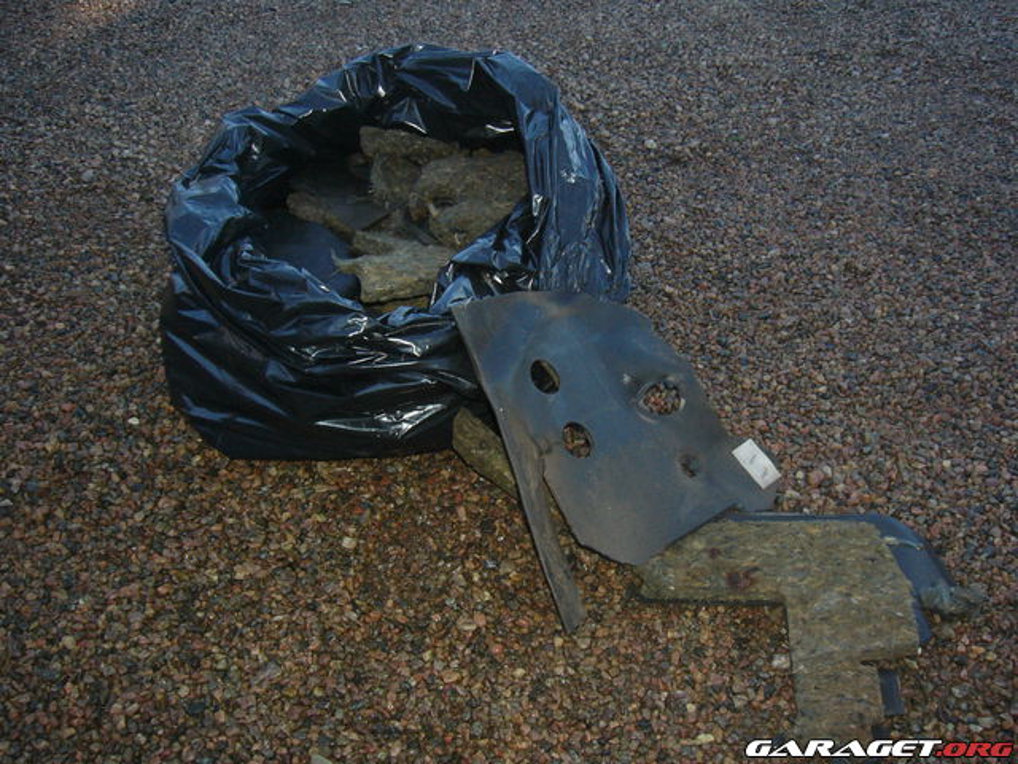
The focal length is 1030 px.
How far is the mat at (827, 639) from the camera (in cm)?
121.0
